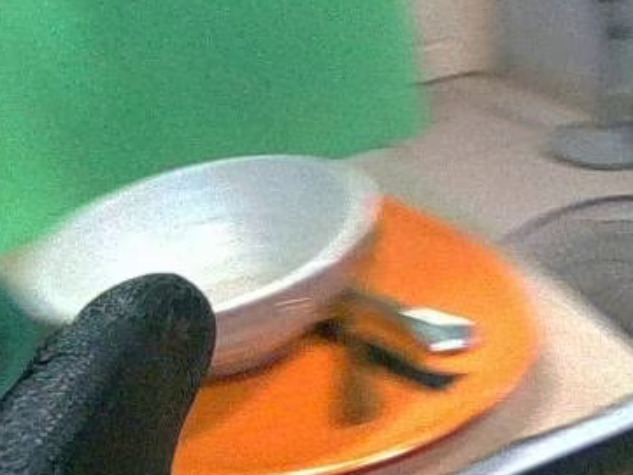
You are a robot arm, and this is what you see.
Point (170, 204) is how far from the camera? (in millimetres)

Roughly 402 mm

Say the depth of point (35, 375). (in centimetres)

Roughly 7.2 cm

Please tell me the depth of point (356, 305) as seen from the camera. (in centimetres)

Roughly 33.8 cm

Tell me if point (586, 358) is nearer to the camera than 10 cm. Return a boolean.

False

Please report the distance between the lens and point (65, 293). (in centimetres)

Roughly 34.8 cm

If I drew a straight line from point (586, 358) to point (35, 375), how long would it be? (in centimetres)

Roughly 27.8 cm

